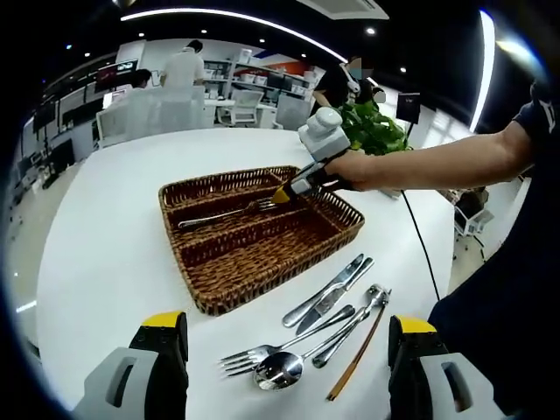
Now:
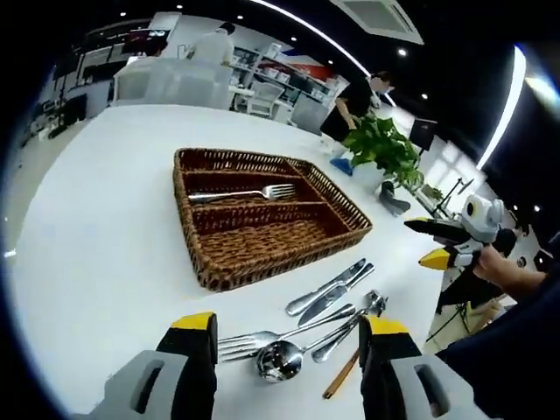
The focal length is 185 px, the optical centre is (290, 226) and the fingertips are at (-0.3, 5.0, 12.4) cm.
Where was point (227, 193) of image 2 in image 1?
[214, 219]
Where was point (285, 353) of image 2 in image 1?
[284, 363]
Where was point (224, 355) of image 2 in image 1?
[226, 372]
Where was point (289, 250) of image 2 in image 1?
[280, 264]
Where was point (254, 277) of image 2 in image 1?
[247, 297]
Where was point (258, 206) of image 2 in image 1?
[241, 228]
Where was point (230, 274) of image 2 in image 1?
[220, 301]
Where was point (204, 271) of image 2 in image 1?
[198, 302]
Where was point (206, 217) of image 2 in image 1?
[194, 250]
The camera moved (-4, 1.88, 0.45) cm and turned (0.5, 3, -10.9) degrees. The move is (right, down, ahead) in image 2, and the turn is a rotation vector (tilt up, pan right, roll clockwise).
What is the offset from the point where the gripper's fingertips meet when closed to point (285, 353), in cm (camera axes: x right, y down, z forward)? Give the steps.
Same point in image 1: (284, 363)
Lens distortion: too large to triangulate
Depth ≈ 14.6 cm
Right of the camera ≈ -0.4 cm
Down from the camera ≈ 12.2 cm
Offset = (right, down, depth) − fingertips = (-0.4, 12.2, 14.6) − (-0.3, 5.0, 12.4) = (-0.1, 7.2, 2.2) cm
Between the fingers? no
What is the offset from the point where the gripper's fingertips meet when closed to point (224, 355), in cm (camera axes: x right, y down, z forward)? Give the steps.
Same point in image 1: (226, 372)
Lens distortion: too large to triangulate
Depth ≈ 13.8 cm
Right of the camera ≈ -6.3 cm
Down from the camera ≈ 12.5 cm
Offset = (right, down, depth) − fingertips = (-6.3, 12.5, 13.8) − (-0.3, 5.0, 12.4) = (-6.0, 7.5, 1.4) cm
Between the fingers? no
